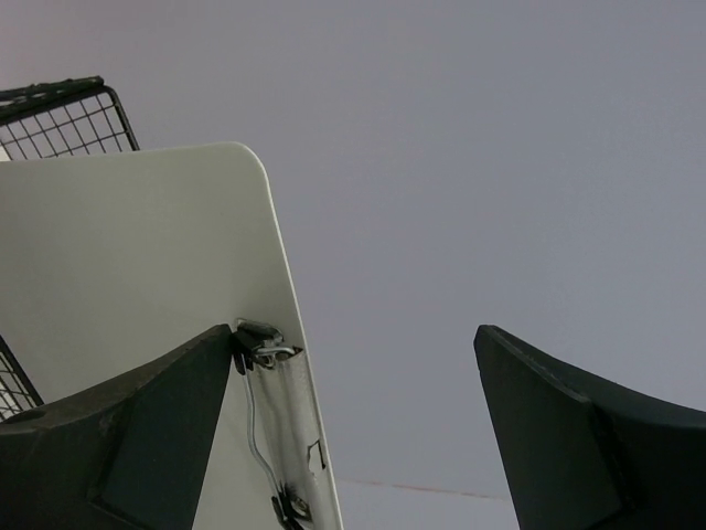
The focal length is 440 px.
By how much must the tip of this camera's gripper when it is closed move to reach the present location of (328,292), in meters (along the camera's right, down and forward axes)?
(-0.022, -0.004, 0.197)

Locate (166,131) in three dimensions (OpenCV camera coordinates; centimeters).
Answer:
(-14.3, -10.1, 31.9)

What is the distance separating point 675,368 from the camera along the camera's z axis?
0.295 meters

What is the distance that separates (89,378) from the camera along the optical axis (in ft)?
0.629

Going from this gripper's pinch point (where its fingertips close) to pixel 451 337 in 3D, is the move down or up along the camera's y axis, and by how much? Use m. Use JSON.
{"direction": "down", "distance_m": 0.030}

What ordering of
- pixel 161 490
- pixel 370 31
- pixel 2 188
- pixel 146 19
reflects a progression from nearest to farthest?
pixel 161 490 < pixel 2 188 < pixel 370 31 < pixel 146 19

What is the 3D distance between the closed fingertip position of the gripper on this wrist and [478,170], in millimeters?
164

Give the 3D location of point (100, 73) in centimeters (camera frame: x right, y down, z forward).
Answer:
(-18.7, -14.1, 31.2)

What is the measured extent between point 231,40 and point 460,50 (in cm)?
14.3

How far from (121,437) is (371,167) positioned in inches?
9.21

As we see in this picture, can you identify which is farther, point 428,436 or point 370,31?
point 428,436

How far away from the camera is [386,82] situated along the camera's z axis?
0.844 feet

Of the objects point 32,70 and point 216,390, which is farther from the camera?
point 32,70

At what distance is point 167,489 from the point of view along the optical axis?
3.86 inches

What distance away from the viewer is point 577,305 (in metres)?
0.293

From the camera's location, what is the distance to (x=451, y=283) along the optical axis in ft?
1.016

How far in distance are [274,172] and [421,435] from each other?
26.2 cm

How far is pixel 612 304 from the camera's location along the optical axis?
0.286m

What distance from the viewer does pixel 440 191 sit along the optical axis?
280 millimetres

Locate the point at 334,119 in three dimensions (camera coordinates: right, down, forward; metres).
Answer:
(-0.015, -0.095, 0.278)

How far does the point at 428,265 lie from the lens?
308mm

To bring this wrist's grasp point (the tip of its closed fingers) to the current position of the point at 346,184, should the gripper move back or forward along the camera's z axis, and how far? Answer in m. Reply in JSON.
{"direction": "forward", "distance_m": 0.148}

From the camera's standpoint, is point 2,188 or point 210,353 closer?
point 210,353

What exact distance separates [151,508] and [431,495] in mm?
389

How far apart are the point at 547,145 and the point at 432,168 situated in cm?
6.8

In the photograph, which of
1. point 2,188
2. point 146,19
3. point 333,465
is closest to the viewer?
point 2,188

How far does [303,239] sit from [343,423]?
0.194 metres
